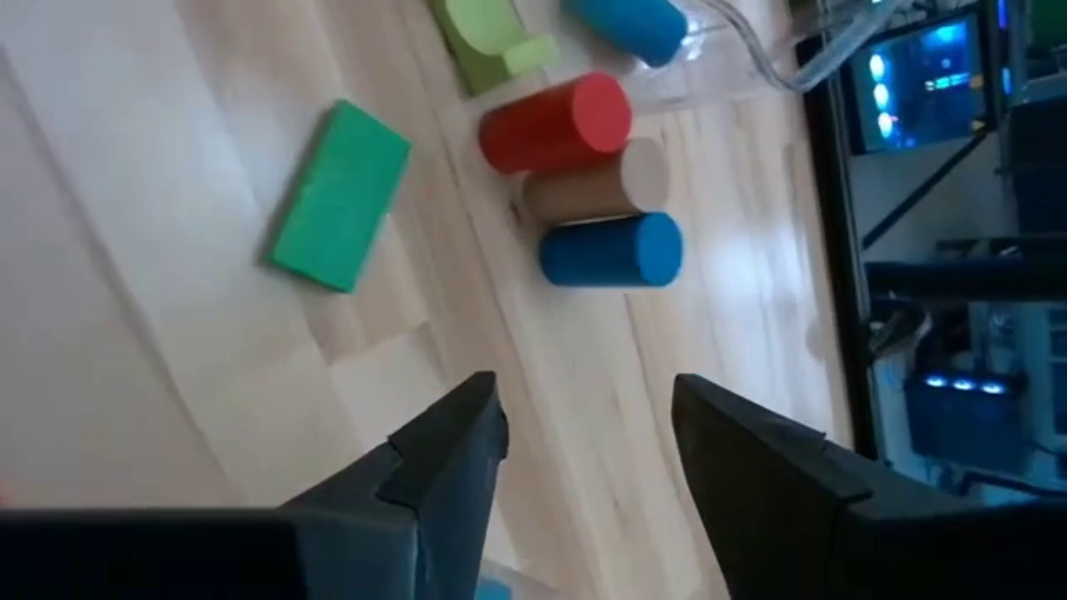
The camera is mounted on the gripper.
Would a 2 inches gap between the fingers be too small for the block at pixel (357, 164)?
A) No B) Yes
A
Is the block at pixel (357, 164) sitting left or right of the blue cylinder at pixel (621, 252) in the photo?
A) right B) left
B
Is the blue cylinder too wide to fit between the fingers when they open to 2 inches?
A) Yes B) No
B
